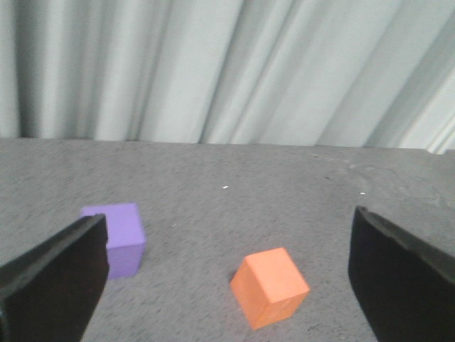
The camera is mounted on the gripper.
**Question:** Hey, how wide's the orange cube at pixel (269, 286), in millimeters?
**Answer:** 82

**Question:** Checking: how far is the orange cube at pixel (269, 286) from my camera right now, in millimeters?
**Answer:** 392

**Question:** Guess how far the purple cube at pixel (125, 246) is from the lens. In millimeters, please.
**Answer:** 380

